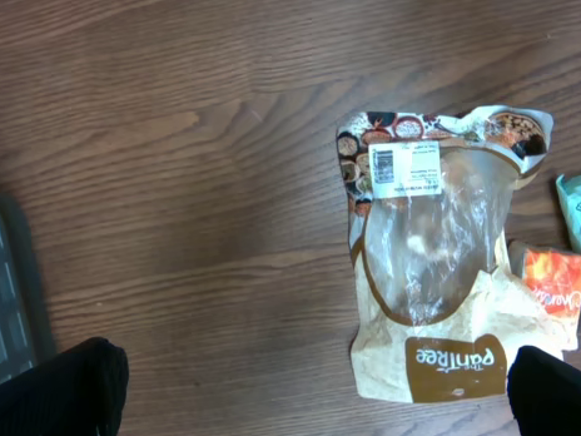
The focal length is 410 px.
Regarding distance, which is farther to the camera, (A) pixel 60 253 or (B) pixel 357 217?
(A) pixel 60 253

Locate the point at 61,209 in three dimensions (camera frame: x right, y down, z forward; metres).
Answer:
(-0.184, -0.006, 0.338)

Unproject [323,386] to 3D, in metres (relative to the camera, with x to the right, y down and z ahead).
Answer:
(0.027, 0.138, 0.331)

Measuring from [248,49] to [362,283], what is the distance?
0.665 feet

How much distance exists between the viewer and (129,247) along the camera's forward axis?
1.101 ft

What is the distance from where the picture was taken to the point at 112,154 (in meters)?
0.331

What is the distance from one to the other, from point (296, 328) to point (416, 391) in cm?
10.3

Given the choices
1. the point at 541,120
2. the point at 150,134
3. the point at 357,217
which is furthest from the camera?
the point at 150,134

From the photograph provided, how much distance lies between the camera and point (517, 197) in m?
0.308

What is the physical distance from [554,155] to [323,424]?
0.283m

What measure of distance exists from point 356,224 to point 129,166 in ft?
0.608

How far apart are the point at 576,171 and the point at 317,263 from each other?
0.706 ft

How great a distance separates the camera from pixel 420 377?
288 millimetres

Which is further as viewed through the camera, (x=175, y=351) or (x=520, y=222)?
(x=175, y=351)

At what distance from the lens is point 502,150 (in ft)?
0.879

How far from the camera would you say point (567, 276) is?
0.927ft

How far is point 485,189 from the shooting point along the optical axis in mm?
272

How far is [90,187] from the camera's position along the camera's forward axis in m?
0.334

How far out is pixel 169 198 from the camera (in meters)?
0.330

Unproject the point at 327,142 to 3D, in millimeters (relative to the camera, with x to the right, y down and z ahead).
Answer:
(29, -59, 317)

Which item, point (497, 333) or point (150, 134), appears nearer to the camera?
point (497, 333)

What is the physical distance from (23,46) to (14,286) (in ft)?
0.614

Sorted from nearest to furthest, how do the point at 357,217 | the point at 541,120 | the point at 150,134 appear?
the point at 541,120, the point at 357,217, the point at 150,134
